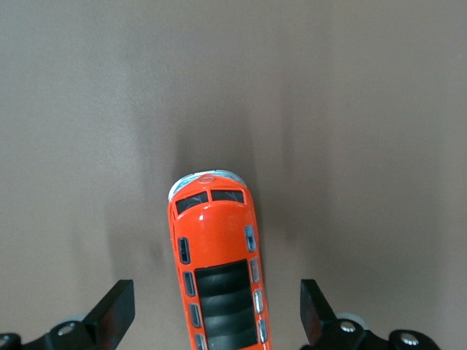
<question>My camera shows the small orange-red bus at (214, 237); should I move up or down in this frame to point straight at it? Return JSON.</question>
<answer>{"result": "up"}</answer>
